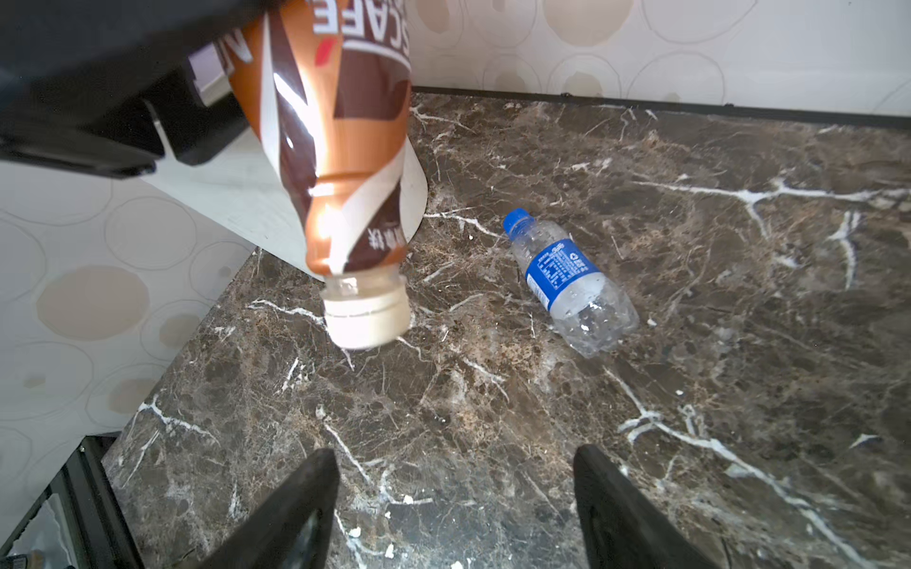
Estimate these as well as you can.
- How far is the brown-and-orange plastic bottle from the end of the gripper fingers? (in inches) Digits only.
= 4.4
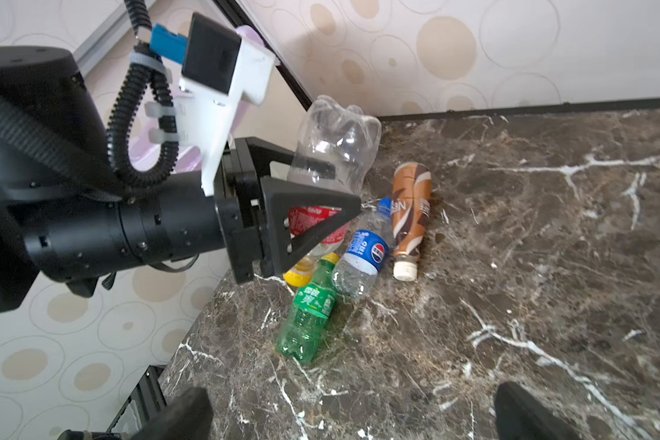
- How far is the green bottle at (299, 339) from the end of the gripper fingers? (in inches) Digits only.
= 13.6
